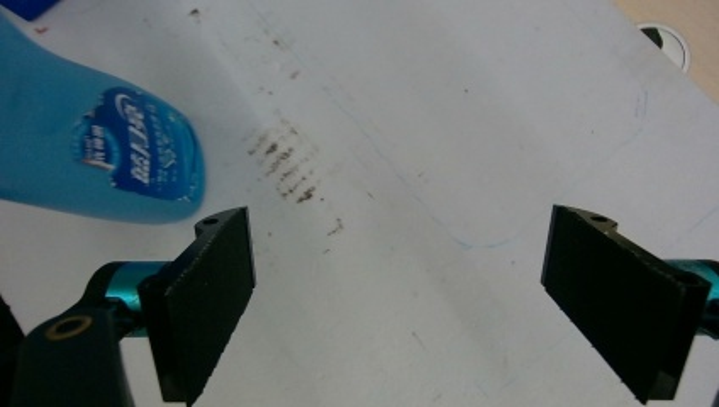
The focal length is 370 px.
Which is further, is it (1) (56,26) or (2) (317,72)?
(1) (56,26)

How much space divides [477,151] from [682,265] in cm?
20.2

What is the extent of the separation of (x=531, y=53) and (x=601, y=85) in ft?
0.18

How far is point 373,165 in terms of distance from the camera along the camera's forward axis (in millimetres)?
273

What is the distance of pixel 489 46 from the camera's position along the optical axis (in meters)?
0.28

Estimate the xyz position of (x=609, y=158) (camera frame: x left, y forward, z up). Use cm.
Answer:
(-17.7, 25.9, 3.1)

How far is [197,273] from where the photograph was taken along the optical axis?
7.0 centimetres

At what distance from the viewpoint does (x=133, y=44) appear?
0.995 ft

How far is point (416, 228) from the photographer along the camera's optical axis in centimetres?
26.5

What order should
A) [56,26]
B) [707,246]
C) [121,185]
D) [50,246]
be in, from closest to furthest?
[121,185], [707,246], [50,246], [56,26]

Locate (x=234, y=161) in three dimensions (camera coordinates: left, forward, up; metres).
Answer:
(0.096, 0.284, 0.032)

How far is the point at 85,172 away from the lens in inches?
7.20

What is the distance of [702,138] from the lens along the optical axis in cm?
25.4

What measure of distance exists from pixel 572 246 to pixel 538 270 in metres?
0.18

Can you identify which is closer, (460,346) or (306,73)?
(460,346)

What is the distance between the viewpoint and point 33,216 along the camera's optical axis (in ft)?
0.97

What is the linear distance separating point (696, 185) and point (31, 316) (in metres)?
0.50

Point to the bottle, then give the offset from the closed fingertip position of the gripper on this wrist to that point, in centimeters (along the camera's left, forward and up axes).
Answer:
(94,153), offset (14.2, 7.2, 3.1)
